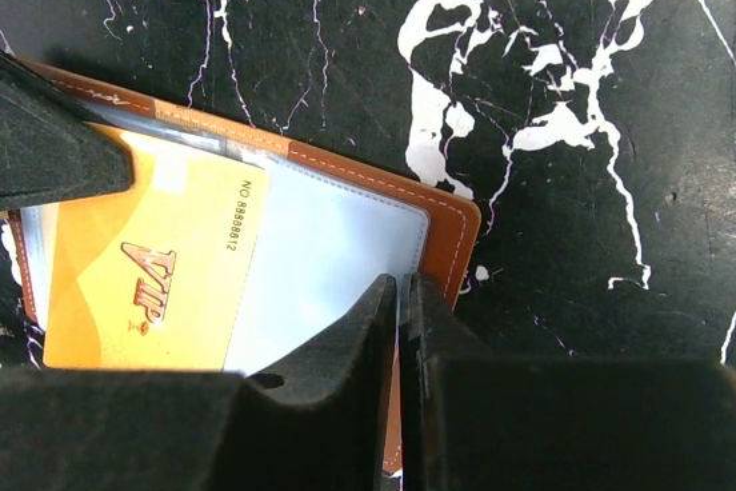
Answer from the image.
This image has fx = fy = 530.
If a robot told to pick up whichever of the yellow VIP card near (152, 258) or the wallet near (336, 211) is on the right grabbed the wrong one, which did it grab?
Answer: the yellow VIP card
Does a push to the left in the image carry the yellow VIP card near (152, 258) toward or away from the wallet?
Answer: away from
